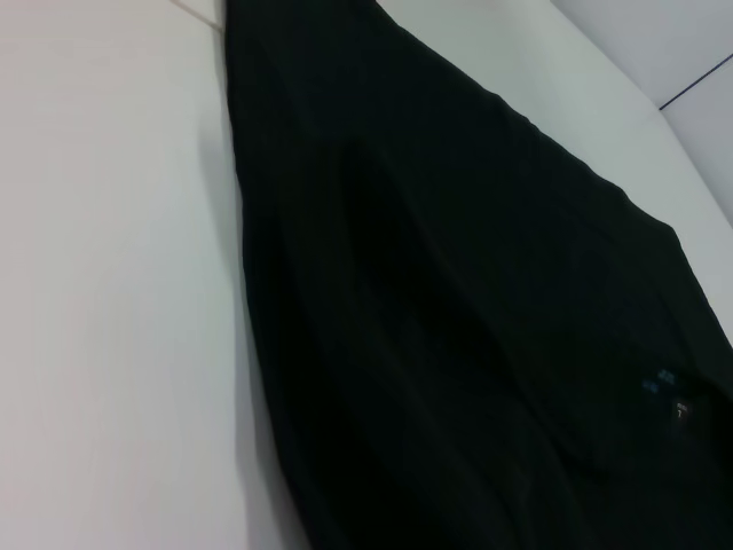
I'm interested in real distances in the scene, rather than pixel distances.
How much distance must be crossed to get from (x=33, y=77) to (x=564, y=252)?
13.06 inches

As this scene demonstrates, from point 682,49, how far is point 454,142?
0.782 meters

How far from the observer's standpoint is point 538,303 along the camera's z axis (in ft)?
1.250

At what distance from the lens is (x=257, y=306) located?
22.6 centimetres

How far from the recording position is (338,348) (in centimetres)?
22.4

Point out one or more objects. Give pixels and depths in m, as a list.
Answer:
- label (664, 384): 0.436 m
- shirt (458, 322): 0.303 m

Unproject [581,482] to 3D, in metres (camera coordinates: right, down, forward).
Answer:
(0.097, 0.089, 0.308)

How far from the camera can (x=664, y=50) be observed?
104.3cm

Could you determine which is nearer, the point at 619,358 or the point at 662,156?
the point at 619,358

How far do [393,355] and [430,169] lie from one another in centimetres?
15.8

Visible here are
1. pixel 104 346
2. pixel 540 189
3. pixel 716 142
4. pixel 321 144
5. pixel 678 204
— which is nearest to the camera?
pixel 104 346

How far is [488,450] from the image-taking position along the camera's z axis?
26.6 cm

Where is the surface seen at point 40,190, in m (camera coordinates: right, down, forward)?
(-0.087, -0.024, 0.194)

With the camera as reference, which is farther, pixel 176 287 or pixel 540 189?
pixel 540 189

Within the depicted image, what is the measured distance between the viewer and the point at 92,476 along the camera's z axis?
0.160 metres

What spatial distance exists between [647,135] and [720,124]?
205 millimetres

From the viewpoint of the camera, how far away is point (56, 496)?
152 millimetres

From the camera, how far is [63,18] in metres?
0.241
